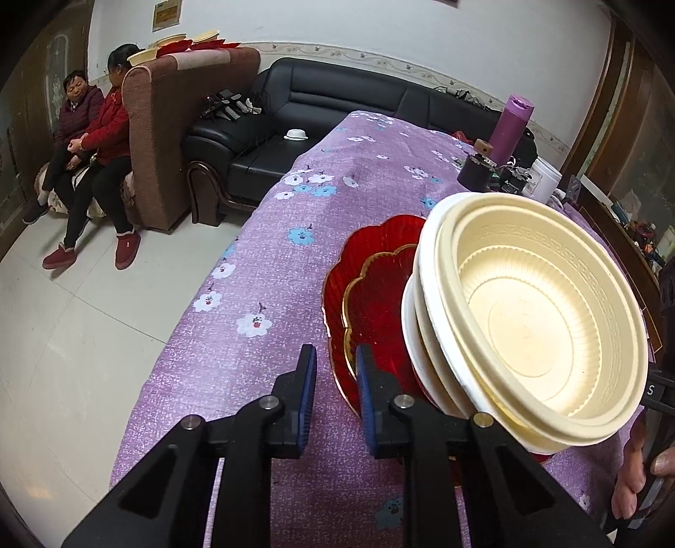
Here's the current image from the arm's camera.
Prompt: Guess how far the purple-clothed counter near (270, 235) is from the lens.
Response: ~0.211 m

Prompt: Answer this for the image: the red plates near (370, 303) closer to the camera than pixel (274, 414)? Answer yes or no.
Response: No

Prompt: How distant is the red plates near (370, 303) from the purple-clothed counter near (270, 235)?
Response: ~0.110 m

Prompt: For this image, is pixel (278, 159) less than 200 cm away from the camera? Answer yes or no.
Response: Yes

